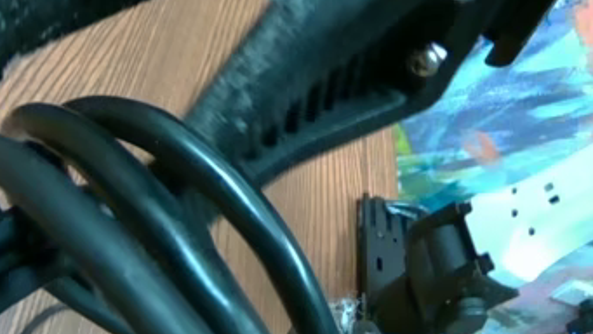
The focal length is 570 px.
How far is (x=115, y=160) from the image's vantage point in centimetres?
7.3

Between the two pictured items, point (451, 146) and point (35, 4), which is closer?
point (35, 4)

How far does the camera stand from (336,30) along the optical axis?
0.077 metres

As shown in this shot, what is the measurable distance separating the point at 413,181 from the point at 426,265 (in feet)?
2.723

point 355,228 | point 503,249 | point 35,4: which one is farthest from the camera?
point 355,228

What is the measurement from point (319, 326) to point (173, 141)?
0.033 metres

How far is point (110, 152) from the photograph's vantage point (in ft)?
0.241

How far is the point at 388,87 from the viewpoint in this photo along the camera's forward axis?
0.110 metres

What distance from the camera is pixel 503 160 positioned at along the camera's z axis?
1.156 meters

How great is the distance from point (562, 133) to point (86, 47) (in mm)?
888

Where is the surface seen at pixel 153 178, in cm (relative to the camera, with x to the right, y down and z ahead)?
(-1.8, 0.1, 7.4)

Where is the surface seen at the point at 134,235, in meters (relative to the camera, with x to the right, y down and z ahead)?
(-0.020, 0.008, 0.071)

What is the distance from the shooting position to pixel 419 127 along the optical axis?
1.119m

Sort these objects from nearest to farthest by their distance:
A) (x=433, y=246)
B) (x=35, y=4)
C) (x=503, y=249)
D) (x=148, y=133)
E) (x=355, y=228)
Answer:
(x=148, y=133), (x=35, y=4), (x=503, y=249), (x=433, y=246), (x=355, y=228)

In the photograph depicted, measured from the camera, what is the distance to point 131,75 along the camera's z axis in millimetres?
602

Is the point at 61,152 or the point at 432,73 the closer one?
the point at 61,152

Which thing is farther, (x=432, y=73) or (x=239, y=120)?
(x=432, y=73)

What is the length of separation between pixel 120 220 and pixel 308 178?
0.553 metres

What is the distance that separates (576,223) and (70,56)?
0.489 meters

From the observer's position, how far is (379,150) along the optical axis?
0.706m

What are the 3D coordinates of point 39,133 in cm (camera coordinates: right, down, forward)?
(-3.4, -0.5, 7.7)

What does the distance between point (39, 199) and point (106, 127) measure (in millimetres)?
14

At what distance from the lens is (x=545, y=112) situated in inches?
41.19
